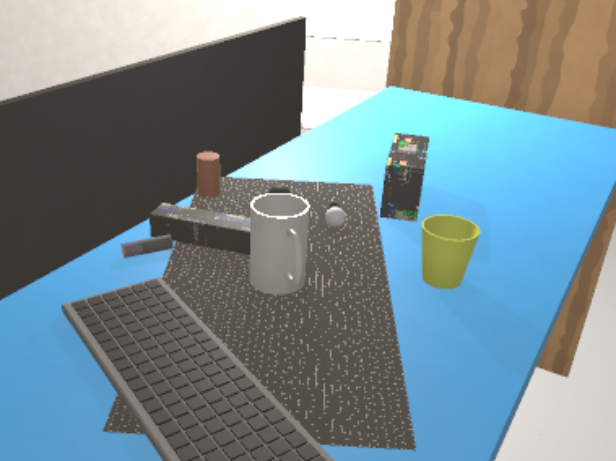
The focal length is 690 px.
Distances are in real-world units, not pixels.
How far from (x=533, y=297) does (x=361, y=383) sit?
0.31 meters

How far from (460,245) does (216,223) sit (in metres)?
0.34

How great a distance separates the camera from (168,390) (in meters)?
0.69

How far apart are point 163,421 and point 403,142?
69.0cm

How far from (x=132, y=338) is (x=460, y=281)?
44.4 centimetres

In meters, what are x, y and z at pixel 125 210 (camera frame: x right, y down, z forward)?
(-0.382, -0.043, 1.432)

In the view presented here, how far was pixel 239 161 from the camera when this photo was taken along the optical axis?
177.9 centimetres

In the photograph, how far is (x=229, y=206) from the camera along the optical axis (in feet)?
3.68

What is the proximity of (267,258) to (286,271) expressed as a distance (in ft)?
0.10

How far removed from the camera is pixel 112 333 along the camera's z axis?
77.2cm

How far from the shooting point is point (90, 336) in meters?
0.77

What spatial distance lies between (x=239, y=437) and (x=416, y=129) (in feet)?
3.36

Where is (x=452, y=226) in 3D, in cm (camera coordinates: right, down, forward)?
(19.9, -0.5, 95.3)

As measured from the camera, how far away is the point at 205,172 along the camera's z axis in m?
1.13

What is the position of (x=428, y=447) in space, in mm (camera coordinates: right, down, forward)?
(118, 212, 667)

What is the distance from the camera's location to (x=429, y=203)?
1176mm

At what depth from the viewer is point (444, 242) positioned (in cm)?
88.9

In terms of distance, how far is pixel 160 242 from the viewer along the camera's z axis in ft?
3.17
